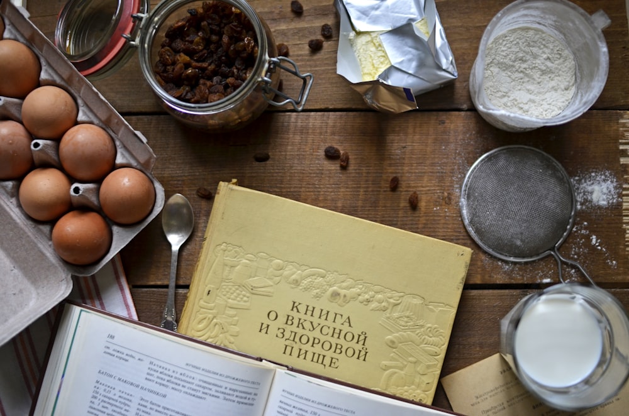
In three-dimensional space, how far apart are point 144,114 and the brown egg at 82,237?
Somewhere around 12.0 centimeters.
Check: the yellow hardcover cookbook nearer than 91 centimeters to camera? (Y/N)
Y
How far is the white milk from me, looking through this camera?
Approximately 50.1 centimeters.
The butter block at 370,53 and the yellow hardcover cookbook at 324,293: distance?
18.9 centimeters or so.
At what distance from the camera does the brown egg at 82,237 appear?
Estimated at 49.4 centimeters.
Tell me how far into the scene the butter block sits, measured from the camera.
The depth is 52.9 centimeters.
